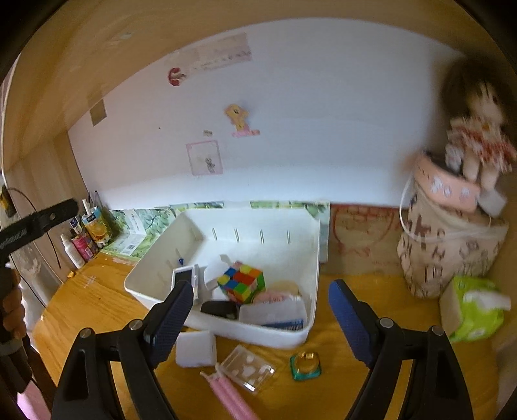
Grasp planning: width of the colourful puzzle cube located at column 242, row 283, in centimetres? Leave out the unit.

6.5

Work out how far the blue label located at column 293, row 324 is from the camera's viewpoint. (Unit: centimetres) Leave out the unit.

23.1

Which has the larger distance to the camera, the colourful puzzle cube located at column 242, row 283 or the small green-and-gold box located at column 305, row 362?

colourful puzzle cube

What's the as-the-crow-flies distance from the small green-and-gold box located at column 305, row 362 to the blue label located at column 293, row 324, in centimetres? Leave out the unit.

5.3

